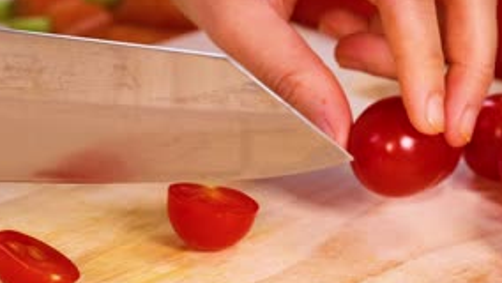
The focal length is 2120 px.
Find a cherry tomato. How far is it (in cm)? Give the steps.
Pixel: (396, 151)
Opposite edges: (352, 126), (444, 177)
Size in the image = √((444 − 352)² + (177 − 126)²) = 105 px
Real size ≈ 2.8 cm
Distance from the camera = focal length × real size ÷ size in the image = 2120 × 2.8 ÷ 105 = 56.5 cm
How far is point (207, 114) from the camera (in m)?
0.540
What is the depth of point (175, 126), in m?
0.543
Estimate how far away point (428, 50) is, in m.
0.545
